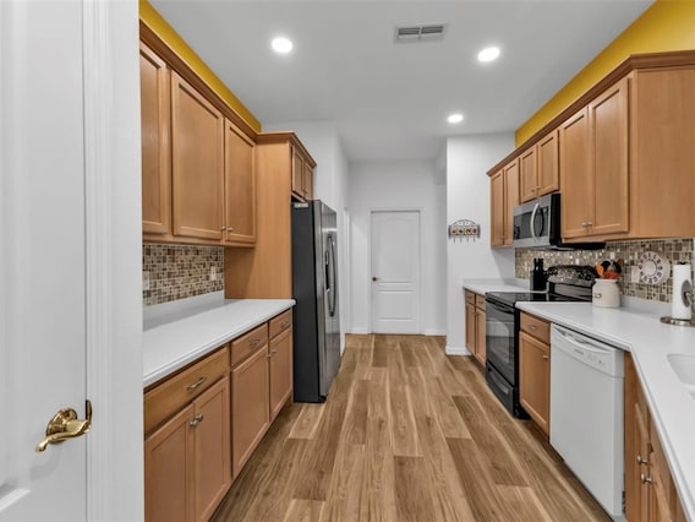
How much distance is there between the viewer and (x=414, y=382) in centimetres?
338

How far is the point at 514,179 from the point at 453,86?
1190 mm

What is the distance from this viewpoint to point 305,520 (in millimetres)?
1598

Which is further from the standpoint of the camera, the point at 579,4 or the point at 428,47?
the point at 428,47

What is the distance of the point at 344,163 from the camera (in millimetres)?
4852

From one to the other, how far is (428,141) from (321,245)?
103 inches

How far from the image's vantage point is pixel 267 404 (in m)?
2.20

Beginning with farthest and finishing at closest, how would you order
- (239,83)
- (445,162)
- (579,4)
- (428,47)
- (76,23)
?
(445,162)
(239,83)
(428,47)
(579,4)
(76,23)

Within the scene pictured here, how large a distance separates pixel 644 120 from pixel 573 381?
1.54 metres

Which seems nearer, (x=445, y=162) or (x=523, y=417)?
(x=523, y=417)

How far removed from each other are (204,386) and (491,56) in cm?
306

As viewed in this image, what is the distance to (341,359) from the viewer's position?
4164mm

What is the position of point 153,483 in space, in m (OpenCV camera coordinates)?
(-0.64, 0.73, 1.08)

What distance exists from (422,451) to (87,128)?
7.77 ft

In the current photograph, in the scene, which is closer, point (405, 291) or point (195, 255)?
point (195, 255)

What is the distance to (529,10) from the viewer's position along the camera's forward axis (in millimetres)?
2186

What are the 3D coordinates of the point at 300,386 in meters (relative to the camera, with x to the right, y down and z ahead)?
(-0.42, 1.10, 2.89)

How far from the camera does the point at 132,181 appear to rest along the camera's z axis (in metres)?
0.80

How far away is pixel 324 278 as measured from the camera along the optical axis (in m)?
3.00

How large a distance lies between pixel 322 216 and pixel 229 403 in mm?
1770

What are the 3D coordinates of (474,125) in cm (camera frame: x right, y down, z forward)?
(152, -163, 404)

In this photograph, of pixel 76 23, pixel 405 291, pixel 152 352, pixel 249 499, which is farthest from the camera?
pixel 405 291

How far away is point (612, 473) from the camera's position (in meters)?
1.55
